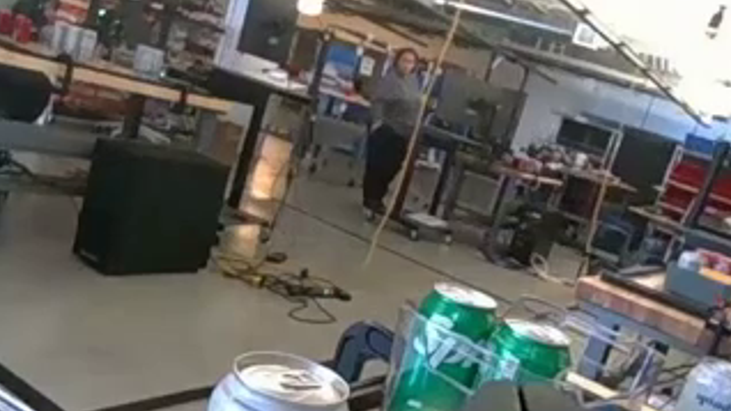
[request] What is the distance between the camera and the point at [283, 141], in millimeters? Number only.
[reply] 4511
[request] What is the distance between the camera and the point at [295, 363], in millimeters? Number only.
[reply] 368
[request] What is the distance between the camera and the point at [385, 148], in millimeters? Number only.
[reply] 5135
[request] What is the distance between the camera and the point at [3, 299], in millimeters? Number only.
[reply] 3021
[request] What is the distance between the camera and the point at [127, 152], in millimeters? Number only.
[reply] 3509
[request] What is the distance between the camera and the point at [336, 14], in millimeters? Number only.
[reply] 5133
